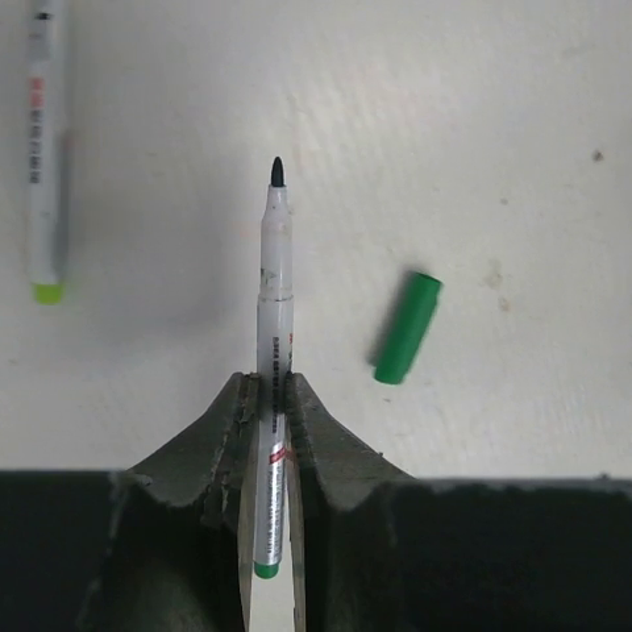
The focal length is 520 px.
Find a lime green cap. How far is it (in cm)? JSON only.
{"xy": [48, 295], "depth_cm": 17.0}
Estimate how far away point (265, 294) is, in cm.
13.8
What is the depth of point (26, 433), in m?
0.196
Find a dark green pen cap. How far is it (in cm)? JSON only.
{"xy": [419, 299], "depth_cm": 18.5}
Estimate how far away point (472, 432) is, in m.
0.219
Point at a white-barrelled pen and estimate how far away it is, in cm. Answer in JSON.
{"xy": [275, 306], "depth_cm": 13.8}
